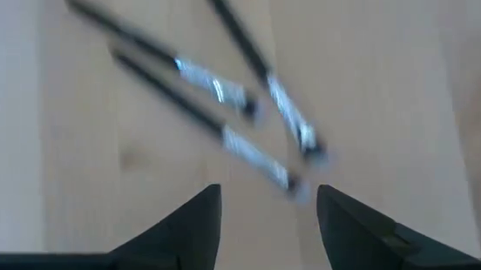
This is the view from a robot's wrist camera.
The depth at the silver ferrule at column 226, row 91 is 6.4in.
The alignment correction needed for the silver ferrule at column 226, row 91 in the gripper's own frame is 0.8in left and 1.3in up.
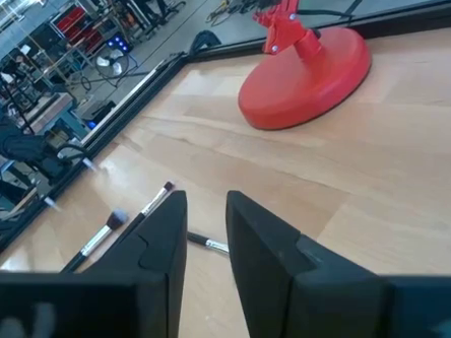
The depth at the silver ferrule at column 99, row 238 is 16.8in.
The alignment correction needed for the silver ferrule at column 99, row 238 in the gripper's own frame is 4.4in left and 7.6in down.
